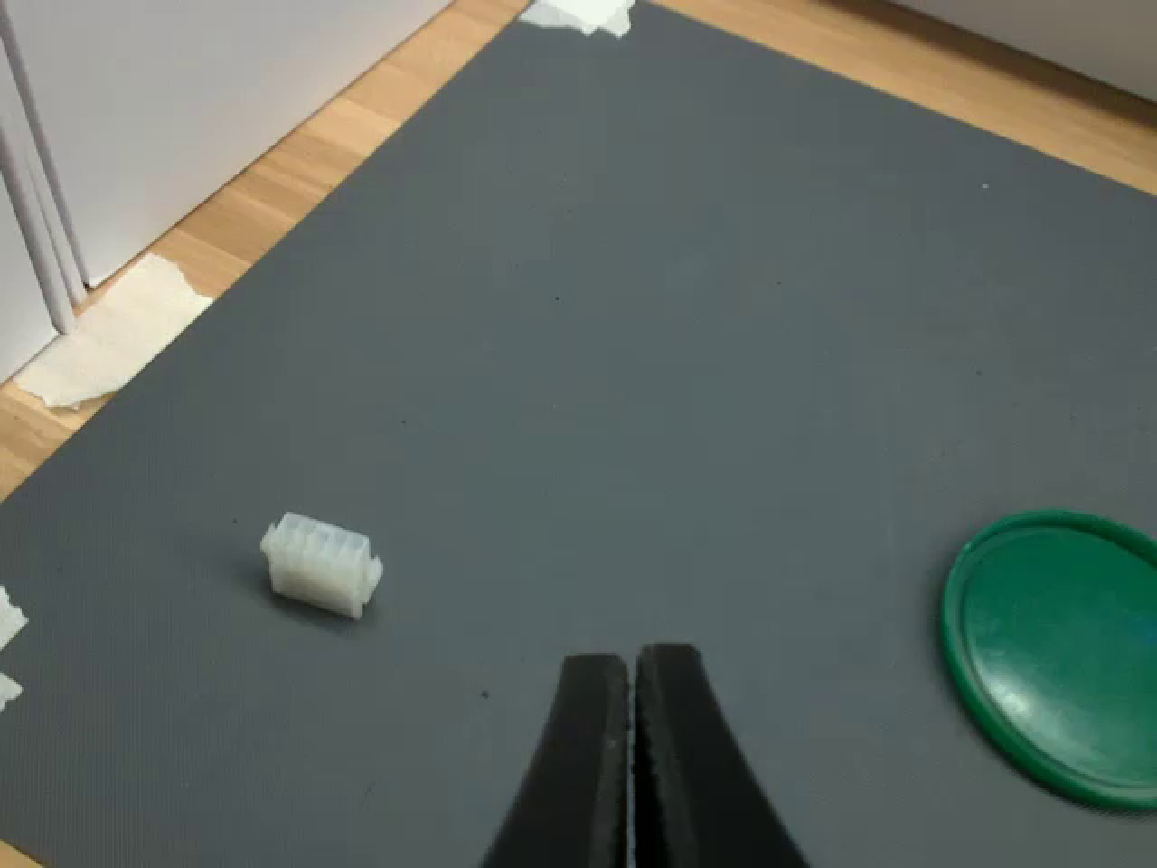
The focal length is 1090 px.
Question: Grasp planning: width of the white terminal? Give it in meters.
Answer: 0.030

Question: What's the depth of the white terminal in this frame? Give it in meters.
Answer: 0.275

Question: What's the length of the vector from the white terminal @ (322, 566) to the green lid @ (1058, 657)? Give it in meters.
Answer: 0.199

